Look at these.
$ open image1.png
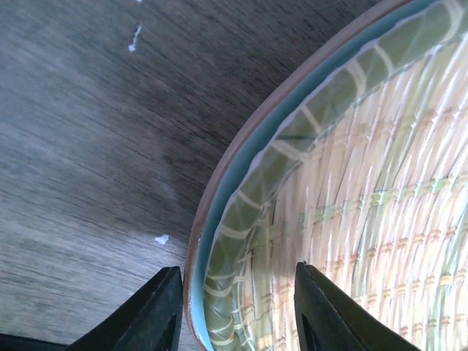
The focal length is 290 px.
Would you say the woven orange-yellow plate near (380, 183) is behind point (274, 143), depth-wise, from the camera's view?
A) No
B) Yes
B)

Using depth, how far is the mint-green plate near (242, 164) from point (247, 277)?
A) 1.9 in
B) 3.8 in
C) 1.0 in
A)

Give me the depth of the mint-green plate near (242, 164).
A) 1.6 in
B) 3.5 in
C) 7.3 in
B)

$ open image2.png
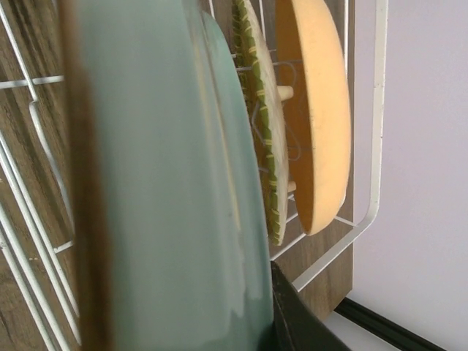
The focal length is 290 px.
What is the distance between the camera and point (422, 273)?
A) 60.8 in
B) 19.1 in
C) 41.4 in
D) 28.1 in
B)

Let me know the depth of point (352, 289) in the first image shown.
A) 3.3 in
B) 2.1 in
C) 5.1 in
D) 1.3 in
C)

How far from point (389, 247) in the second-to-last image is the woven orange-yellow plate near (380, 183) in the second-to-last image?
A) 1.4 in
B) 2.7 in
A)

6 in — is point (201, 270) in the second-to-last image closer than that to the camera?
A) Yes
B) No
A)

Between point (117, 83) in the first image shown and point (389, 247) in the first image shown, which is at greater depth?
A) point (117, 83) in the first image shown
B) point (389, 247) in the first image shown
B)

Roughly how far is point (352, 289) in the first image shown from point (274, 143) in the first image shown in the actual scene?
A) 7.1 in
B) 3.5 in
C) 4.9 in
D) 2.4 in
B)

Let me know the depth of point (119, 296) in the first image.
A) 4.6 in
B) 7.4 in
A)

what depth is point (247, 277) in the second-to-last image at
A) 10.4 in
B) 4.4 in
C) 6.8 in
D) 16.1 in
B)

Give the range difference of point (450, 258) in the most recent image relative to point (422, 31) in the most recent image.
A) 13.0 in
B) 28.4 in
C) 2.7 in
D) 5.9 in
C)

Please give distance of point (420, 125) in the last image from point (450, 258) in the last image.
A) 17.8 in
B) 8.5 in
B)

